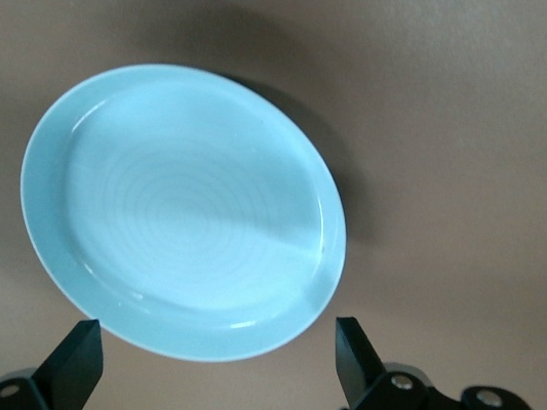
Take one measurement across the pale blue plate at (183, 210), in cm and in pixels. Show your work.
Real size ≈ 18.3 cm
Edge pixels: (44, 113), (321, 311)
Size in pixels = sqrt((321 - 44)^2 + (311 - 113)^2) = 340 px
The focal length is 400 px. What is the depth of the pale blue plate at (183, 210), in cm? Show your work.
Depth = focal length * real size / size in pixels = 400 * 18.3 / 340 = 21.5 cm
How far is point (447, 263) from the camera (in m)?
0.21
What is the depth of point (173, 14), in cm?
18.9
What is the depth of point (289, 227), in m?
0.22
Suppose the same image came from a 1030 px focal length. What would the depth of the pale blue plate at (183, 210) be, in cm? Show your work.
Depth = focal length * real size / size in pixels = 1030 * 18.3 / 340 = 55.4 cm
